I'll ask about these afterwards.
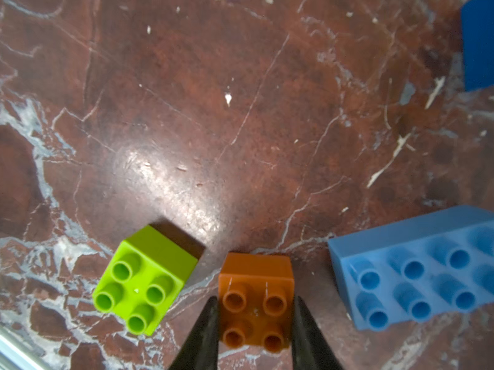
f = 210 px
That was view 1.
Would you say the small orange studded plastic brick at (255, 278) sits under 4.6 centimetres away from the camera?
Nope.

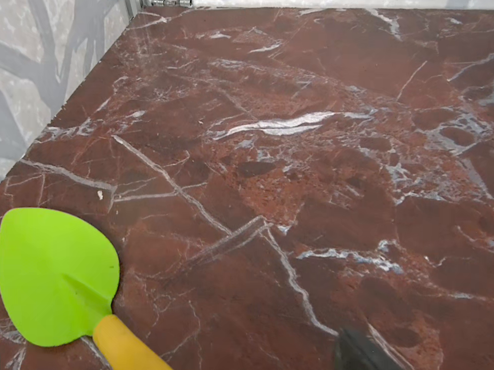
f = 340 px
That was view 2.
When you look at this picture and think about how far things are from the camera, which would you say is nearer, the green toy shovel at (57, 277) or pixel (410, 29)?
The green toy shovel at (57, 277).

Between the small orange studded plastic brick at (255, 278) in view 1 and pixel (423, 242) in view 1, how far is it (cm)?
6.7 centimetres.

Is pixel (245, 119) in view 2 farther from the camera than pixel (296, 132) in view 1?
Yep.

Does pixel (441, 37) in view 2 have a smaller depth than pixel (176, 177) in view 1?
Nope.

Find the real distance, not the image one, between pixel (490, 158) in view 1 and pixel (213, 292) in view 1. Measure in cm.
14.2 centimetres.

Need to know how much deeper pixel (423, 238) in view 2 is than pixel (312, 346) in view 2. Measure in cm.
3.9 centimetres.

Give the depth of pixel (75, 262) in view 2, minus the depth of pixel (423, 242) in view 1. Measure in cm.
13.3 centimetres.

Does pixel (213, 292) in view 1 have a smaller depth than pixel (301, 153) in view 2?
Yep.

